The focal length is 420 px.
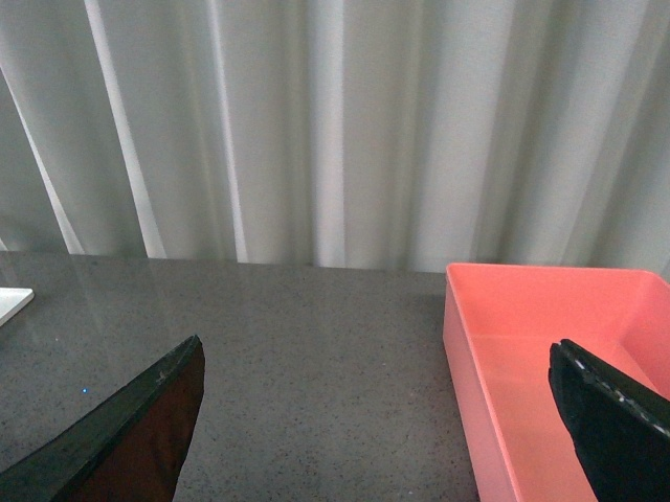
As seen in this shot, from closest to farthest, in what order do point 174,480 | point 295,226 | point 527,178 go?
1. point 174,480
2. point 527,178
3. point 295,226

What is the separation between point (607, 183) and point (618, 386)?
0.63 m

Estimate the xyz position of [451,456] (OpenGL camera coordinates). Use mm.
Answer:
(108, -186, -384)

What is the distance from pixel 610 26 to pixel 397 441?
51.8cm

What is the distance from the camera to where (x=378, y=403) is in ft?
1.45

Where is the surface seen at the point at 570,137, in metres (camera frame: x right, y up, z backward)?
(0.311, 0.157, -0.547)

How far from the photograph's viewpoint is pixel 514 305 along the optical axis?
0.52 meters

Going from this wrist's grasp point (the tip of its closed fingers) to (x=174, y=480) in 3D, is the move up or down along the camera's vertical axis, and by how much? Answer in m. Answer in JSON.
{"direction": "down", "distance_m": 0.025}

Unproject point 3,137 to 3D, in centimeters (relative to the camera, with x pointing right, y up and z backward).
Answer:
(-51.2, 18.3, -63.7)

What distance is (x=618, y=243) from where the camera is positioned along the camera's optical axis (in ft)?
2.13

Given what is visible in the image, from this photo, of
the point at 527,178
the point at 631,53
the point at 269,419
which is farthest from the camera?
the point at 527,178

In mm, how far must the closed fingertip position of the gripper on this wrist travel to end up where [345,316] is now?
478

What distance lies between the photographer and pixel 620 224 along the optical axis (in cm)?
63.5

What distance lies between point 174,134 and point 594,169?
0.60 meters

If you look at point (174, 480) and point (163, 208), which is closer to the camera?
point (174, 480)

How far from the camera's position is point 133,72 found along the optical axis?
22.24 inches

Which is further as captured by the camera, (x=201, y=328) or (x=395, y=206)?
(x=395, y=206)

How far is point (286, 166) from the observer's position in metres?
0.64

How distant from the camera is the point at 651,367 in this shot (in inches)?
18.32

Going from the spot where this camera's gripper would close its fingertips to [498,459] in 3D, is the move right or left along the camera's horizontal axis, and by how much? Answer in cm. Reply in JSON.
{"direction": "right", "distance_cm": 10.4}

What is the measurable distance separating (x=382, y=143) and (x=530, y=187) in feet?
0.76

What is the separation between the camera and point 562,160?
56.5 cm

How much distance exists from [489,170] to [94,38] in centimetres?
55.9

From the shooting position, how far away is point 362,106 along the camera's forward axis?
56.3 centimetres

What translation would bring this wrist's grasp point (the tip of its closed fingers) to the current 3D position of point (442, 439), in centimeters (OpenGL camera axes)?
(9.5, -15.5, -30.0)

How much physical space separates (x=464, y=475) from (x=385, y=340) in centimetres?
19.1

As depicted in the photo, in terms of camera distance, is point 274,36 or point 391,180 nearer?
point 274,36
